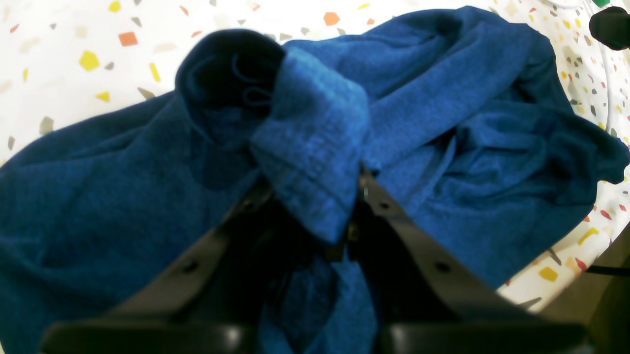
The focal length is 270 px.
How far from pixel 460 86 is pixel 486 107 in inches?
1.05

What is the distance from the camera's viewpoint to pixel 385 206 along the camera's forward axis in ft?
0.293

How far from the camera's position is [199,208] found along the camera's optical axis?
0.136 meters

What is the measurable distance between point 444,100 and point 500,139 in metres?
0.048

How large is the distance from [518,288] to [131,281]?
23.6 centimetres

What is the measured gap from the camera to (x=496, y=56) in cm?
20.8

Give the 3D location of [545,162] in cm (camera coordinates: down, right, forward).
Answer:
(-1.3, 17.4, 20.4)

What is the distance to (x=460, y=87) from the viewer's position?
0.196 meters

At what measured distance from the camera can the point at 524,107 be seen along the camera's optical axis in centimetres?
21.0

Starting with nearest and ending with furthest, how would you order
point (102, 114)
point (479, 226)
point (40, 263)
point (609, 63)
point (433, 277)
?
point (433, 277) → point (40, 263) → point (102, 114) → point (479, 226) → point (609, 63)

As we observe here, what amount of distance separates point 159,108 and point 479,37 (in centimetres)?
23.4

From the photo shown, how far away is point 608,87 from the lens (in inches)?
11.65

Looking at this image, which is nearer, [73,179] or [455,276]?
[455,276]

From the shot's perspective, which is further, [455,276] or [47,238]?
[47,238]

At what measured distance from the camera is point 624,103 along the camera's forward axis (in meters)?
0.300

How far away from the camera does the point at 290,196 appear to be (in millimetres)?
92

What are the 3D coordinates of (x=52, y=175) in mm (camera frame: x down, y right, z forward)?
(-2, -127, 125)

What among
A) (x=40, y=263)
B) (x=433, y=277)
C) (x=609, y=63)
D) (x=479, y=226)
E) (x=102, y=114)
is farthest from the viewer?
(x=609, y=63)

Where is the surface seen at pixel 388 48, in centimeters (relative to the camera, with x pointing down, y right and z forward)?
(-9.7, 5.1, 19.7)

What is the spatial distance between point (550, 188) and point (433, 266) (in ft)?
0.689

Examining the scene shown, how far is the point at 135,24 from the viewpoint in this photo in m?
0.162

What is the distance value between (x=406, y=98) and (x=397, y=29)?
2.77 inches

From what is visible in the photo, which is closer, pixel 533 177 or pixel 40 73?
pixel 40 73
